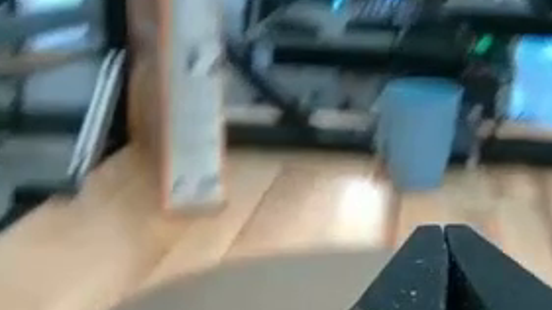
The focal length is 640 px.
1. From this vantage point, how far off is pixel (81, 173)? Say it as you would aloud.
Seventy-three centimetres.
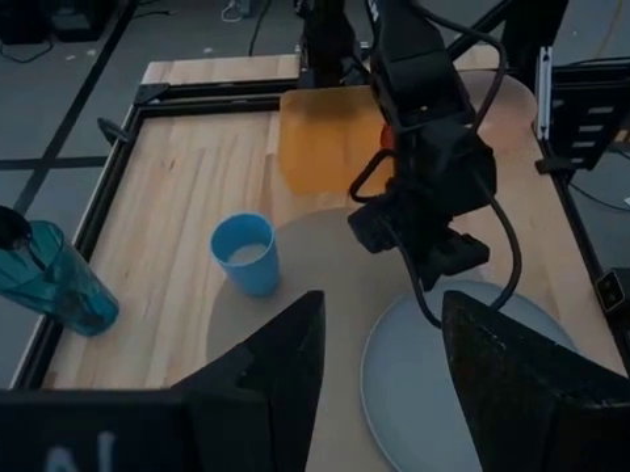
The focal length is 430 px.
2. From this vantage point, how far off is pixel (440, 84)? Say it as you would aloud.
Thirty-nine centimetres.
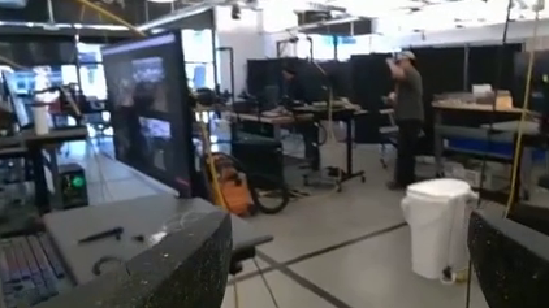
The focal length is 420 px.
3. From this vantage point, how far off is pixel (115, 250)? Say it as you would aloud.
One hundred eight centimetres.
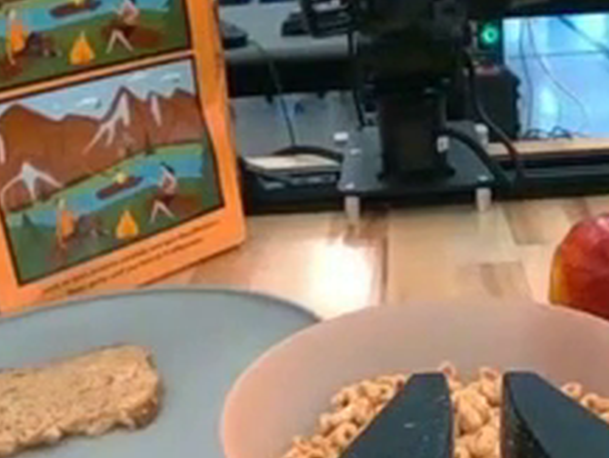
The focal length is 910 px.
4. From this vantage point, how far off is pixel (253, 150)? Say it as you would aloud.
One hundred nine centimetres.
